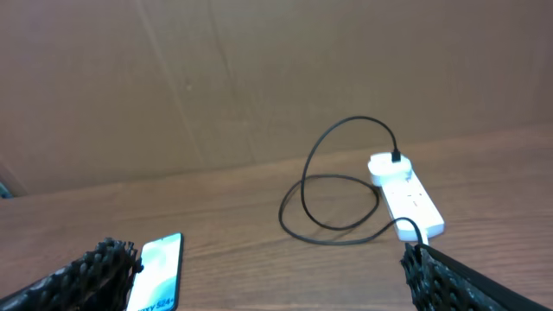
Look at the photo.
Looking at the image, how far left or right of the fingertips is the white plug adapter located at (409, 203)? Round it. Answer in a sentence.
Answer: The side offset from the fingertips to the white plug adapter located at (409, 203) works out to 21 centimetres to the right.
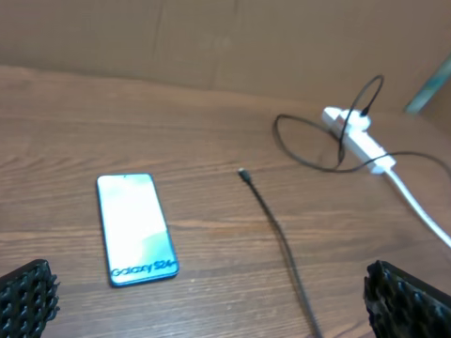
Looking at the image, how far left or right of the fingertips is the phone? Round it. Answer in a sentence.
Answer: The side offset from the fingertips to the phone works out to 7 centimetres to the left.
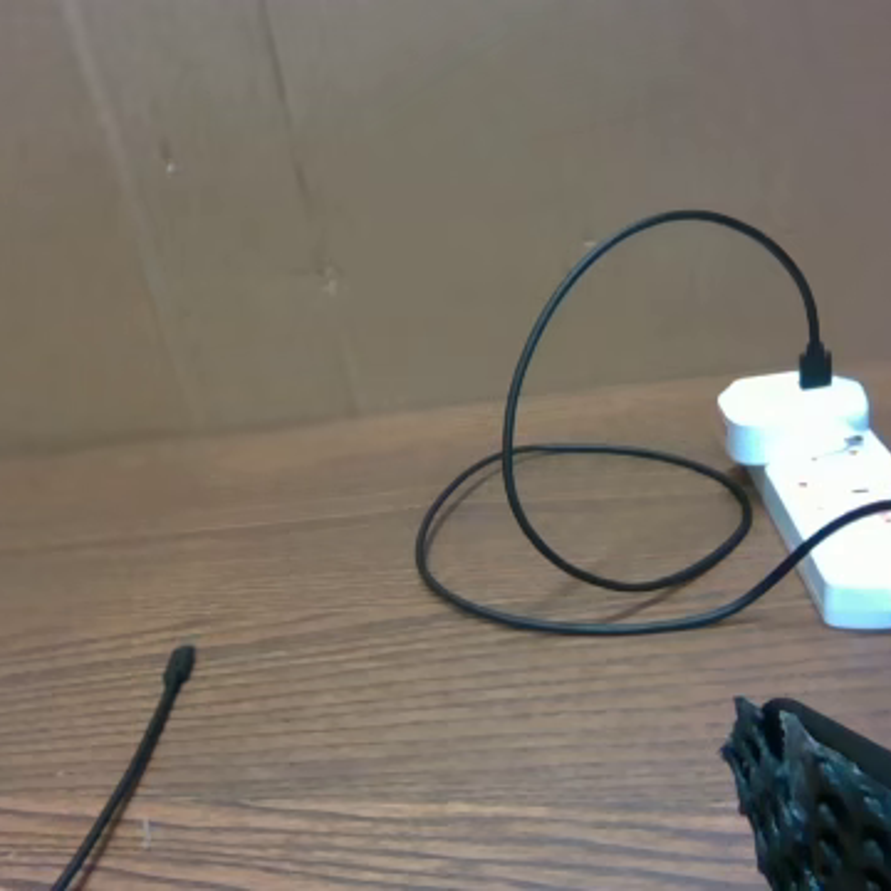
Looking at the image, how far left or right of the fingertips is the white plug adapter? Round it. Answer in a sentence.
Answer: The side offset from the fingertips to the white plug adapter works out to 23 centimetres to the right.
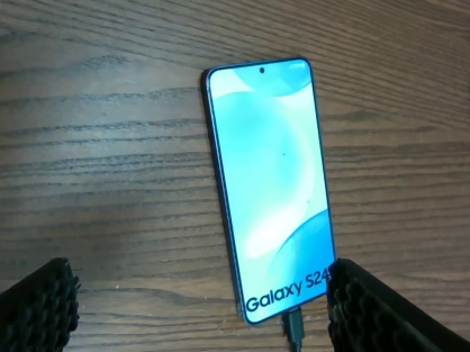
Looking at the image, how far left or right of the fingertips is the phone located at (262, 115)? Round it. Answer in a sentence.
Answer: The side offset from the fingertips to the phone works out to 4 centimetres to the right.
